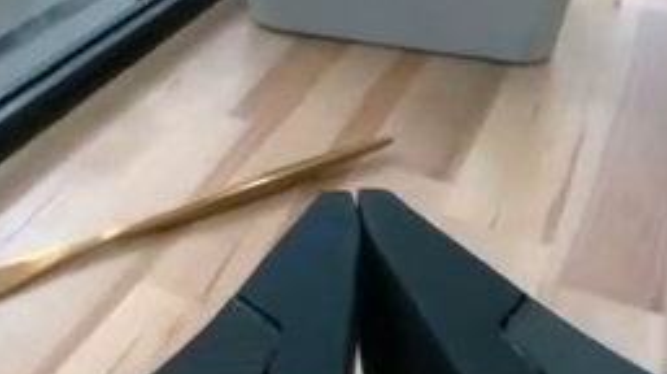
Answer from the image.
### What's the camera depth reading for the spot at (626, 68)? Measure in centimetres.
About 47 cm.

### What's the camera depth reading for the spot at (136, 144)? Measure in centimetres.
About 39 cm.

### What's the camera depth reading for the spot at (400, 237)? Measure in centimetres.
About 9 cm.

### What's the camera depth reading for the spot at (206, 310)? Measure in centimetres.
About 31 cm.

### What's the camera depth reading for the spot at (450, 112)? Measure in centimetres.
About 42 cm.

